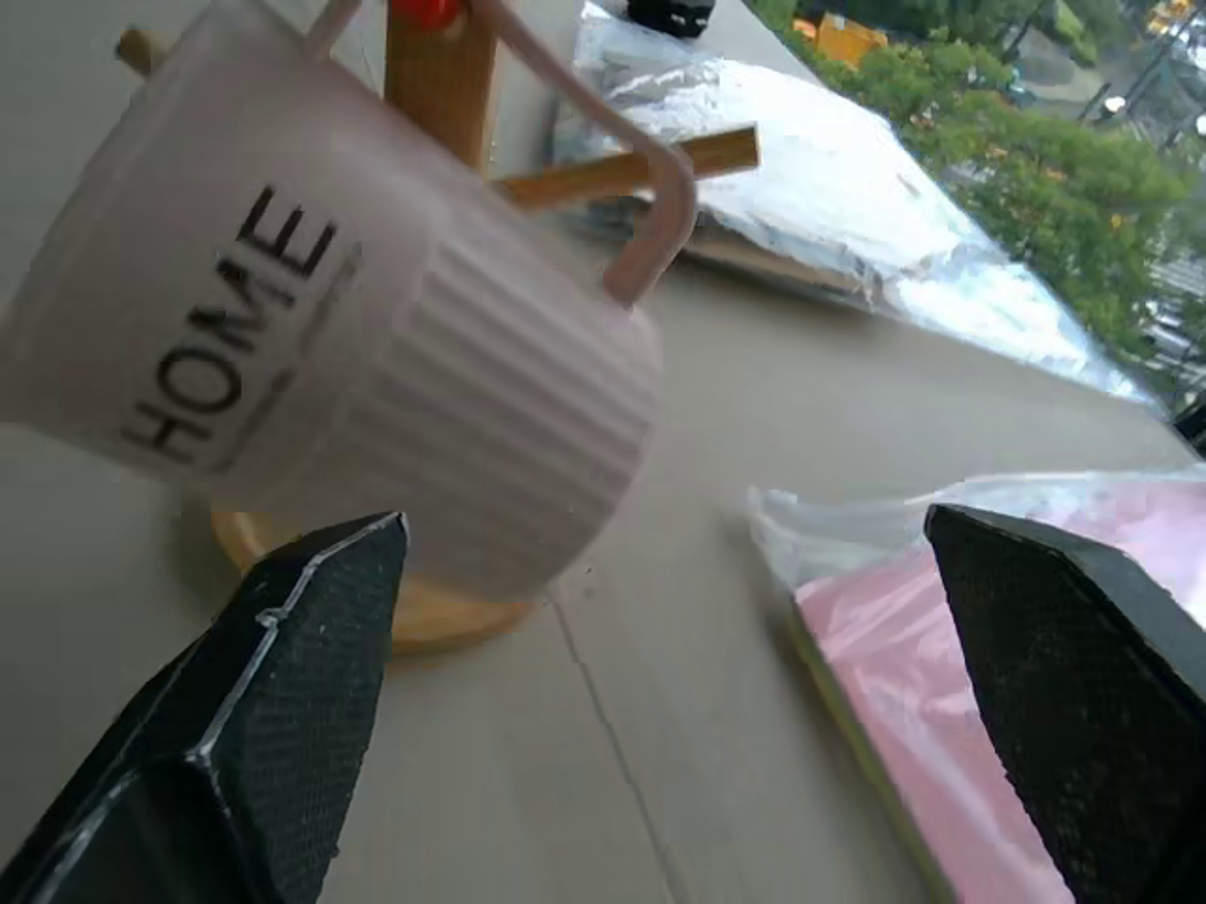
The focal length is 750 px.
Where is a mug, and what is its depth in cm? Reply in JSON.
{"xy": [302, 360], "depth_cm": 12.0}
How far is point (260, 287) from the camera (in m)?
0.114
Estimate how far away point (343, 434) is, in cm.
12.9
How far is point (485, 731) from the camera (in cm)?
20.9
